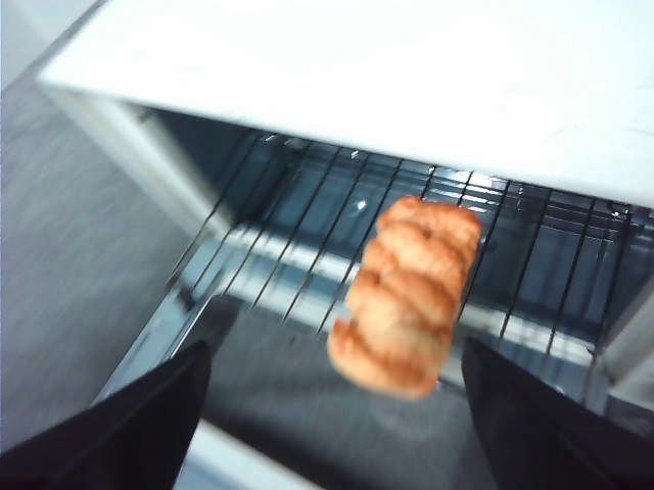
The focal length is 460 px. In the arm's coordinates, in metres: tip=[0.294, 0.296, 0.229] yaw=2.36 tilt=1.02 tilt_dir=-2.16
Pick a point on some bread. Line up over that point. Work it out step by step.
Bread: pixel (409, 291)
Spot straight below the gripper: (430, 477)
Error right in the image ~ 0.012 m (measured parallel to the ground, though from here the point appears left of the landing spot)
Error up in the image ~ 0.059 m
Image right, in the arm's axes = (cos(yaw), sin(yaw)) = (cos(2.36), sin(2.36)) = (-0.710, 0.704)
Image up, in the arm's axes = (-sin(yaw), cos(yaw)) = (-0.704, -0.710)
Move = error right * image right + error up * image up = 0.012 * (-0.710, 0.704) + 0.059 * (-0.704, -0.710) = (-0.050, -0.033) m
Target = tip + move = (0.294, 0.296) + (-0.050, -0.033) = (0.244, 0.263) m
Distance to move = sqrt((-0.050)**2 + (-0.033)**2) = 0.060 m
Already lined up (within 0.02 m)? 0.060 >= 0.02, so no
